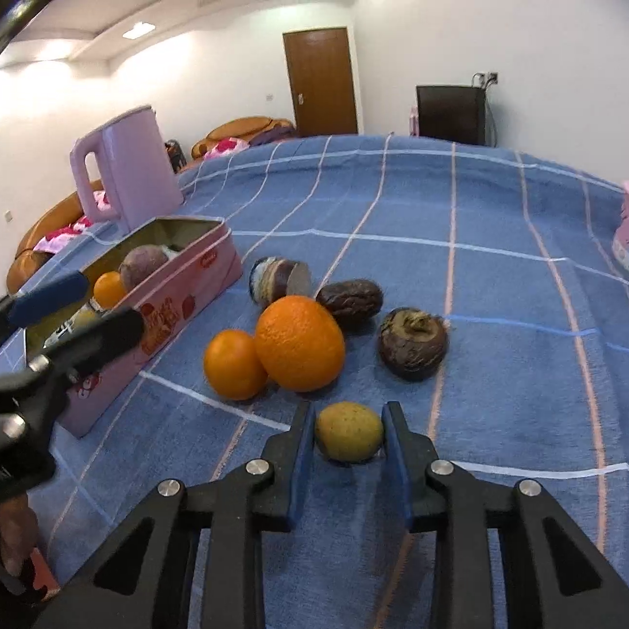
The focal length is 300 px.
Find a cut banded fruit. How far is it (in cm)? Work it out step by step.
Location: (278, 281)
Opposite edges: (249, 287), (308, 269)
Size in pixels = √((308 - 249)² + (287 - 269)²) = 62 px
Physical size ≈ 3.9 cm
Distance = focal length · physical size / size in pixels = 300 · 3.9 / 62 = 18.9 cm
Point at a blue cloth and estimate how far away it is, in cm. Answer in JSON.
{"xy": [487, 271], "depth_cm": 20.3}
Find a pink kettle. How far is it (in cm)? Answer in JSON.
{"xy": [125, 164], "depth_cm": 32.0}
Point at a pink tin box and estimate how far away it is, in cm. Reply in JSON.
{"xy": [188, 299], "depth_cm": 19.4}
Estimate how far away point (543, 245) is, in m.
0.228
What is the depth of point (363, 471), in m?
0.116
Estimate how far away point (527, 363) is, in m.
0.141
